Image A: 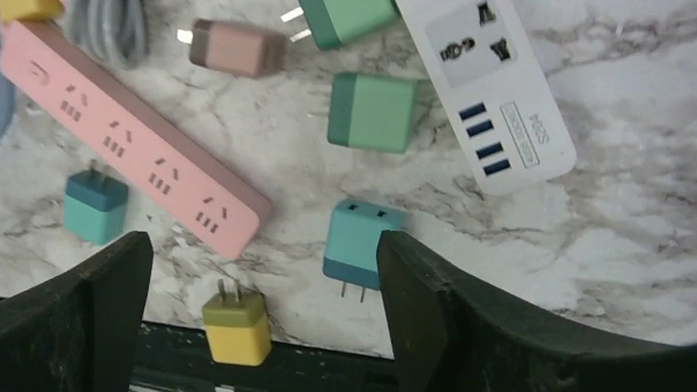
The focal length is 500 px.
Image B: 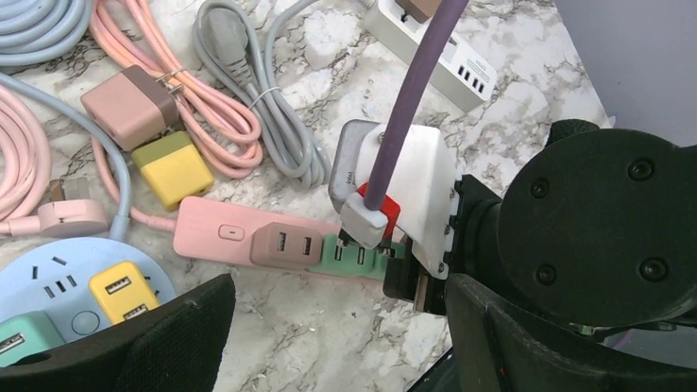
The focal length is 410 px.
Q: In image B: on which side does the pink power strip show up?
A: left
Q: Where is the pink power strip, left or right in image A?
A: left
